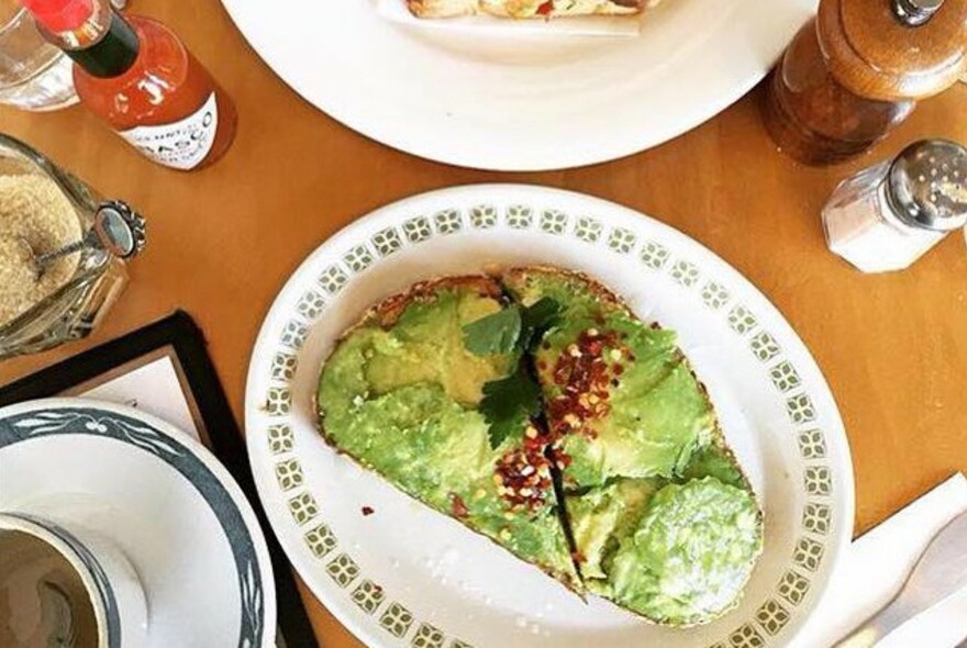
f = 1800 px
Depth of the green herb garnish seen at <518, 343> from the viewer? Around 655 millimetres
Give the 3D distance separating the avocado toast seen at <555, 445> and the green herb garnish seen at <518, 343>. Around 40 millimetres
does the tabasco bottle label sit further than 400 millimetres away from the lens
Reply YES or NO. YES
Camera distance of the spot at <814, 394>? Around 679 millimetres
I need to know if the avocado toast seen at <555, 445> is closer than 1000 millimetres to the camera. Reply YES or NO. YES
